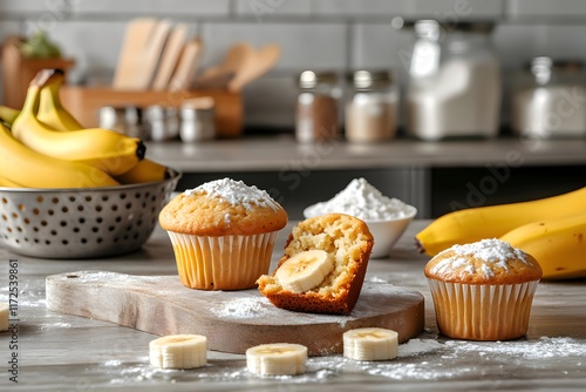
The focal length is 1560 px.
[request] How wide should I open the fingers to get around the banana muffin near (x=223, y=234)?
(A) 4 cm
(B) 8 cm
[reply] (B) 8 cm
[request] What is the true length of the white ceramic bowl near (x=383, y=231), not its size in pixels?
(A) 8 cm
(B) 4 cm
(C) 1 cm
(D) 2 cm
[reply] (A) 8 cm
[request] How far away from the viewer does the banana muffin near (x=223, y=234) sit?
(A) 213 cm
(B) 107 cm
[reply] (B) 107 cm
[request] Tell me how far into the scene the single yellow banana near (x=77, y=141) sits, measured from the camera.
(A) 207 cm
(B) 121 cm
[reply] (B) 121 cm
